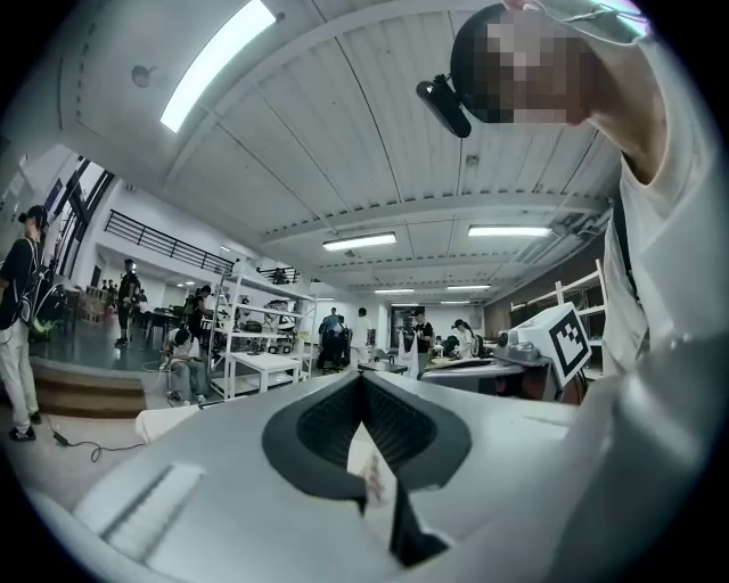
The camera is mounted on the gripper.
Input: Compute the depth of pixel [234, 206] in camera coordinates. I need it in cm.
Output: Roughly 220 cm.
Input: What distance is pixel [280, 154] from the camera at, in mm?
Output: Somewhere near 1429 mm.
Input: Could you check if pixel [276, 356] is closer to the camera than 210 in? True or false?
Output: True
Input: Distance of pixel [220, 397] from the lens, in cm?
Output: Somewhere near 184 cm.
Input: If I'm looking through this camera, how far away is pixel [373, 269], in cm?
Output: Roughly 416 cm from the viewpoint.
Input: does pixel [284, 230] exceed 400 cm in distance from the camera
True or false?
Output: False
